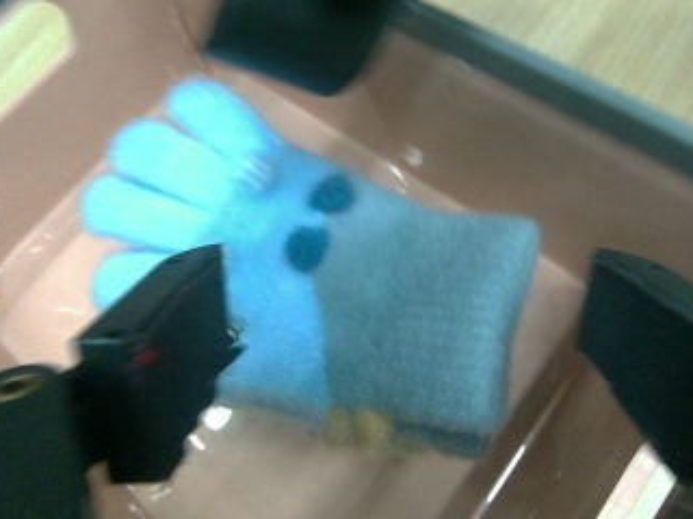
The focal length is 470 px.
(1) distance from camera to the spot at 118,225? Report lengths in inches.
Solution: 5.7 inches
(2) How much farther off is the spot at 655,74 than the spot at 170,163? Report lengths in inches.
Solution: 2.6 inches
(3) How far is the spot at 505,161 from where the picture was taken? Report lengths in inches.
Solution: 6.2 inches
